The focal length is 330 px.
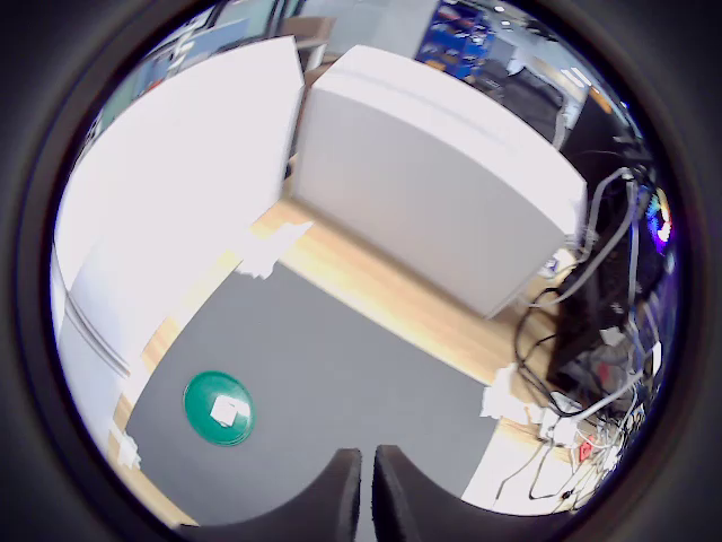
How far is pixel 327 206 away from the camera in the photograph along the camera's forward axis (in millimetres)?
430

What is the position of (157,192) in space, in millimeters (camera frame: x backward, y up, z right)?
(-204, 77, -182)

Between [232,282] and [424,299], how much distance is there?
242mm

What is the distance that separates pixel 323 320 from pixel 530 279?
24.6 centimetres

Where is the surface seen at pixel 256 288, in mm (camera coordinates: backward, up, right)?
(-363, -10, -127)

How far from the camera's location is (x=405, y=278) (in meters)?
0.420

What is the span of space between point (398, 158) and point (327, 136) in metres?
0.093

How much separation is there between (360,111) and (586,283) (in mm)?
409

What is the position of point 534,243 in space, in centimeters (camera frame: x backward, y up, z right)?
(-28.9, 3.9, 17.9)

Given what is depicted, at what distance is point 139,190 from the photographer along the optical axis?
17.7 centimetres

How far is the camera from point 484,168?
0.883ft

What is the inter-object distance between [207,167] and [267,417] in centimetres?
26.0

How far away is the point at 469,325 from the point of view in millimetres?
403

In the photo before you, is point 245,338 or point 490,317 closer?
point 245,338

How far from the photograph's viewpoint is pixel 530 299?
0.457 m

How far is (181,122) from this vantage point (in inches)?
7.07

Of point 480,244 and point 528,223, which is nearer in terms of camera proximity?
point 528,223

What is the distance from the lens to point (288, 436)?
0.278 meters

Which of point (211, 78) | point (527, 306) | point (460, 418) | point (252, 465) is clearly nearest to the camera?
point (211, 78)

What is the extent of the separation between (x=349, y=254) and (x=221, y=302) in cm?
17.7

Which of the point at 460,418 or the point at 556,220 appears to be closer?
the point at 556,220

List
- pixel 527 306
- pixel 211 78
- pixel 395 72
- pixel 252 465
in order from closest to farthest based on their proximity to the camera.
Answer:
pixel 211 78 → pixel 252 465 → pixel 395 72 → pixel 527 306

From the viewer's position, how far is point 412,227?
37.7 cm
